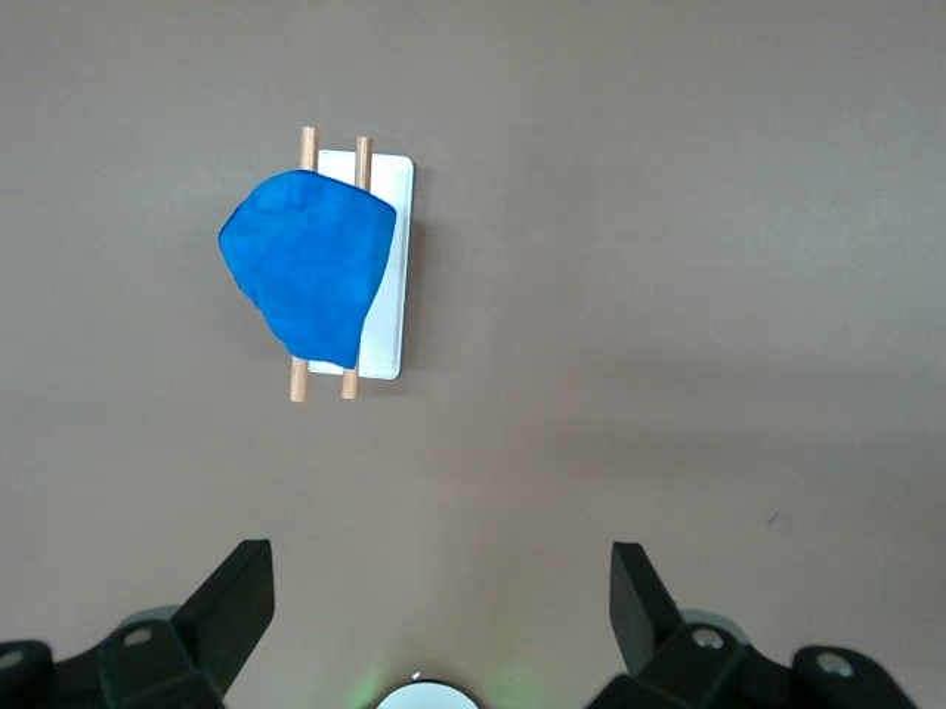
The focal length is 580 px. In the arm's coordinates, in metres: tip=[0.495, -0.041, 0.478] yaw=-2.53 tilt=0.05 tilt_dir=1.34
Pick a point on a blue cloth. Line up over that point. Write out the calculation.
Blue cloth: at (306, 242)
Spot straight below the gripper: (484, 364)
Error right in the picture ≈ -0.145 m
Error up in the picture ≈ 0.125 m
Picture right, in the arm's axes = (cos(yaw), sin(yaw)) = (cos(-2.53), sin(-2.53)) = (-0.819, -0.574)
Picture up, in the arm's axes = (-sin(yaw), cos(yaw)) = (0.574, -0.819)
Move = error right × picture right + error up × picture up = -0.145 × (-0.819, -0.574) + 0.125 × (0.574, -0.819) = (0.191, -0.019) m
Target = tip + move = (0.495, -0.041) + (0.191, -0.019) = (0.686, -0.060) m
Length of the move = √(0.191² + (-0.019)²) = 0.192 m
Lined up to begin with (within 0.02 m)? 0.192 ≥ 0.02, so no
